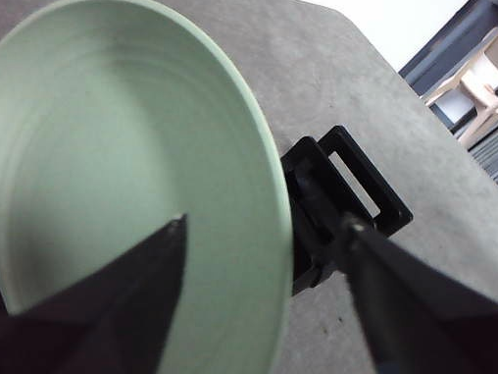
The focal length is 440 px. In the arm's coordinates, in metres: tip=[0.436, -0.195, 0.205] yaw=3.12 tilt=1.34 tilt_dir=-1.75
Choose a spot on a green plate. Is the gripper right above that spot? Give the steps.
Green plate: pixel (106, 123)
Spot straight below the gripper: (176, 327)
Gap right in the picture ≈ -0.054 m
Gap up in the picture ≈ 0.084 m
Picture right, in the arm's axes = (cos(yaw), sin(yaw)) = (cos(3.12), sin(3.12)) = (-1.000, 0.022)
Picture up, in the arm's axes = (-sin(yaw), cos(yaw)) = (-0.022, -1.000)
Move = gap right × picture right + gap up × picture up = -0.054 × (-1.000, 0.022) + 0.084 × (-0.022, -1.000) = (0.052, -0.085) m
New position = tip + move = (0.436, -0.195) + (0.052, -0.085) = (0.488, -0.280) m
Distance to move = √(0.052² + (-0.085)²) = 0.100 m
Lined up (within 0.02 m)? 0.100 ≥ 0.02, so no
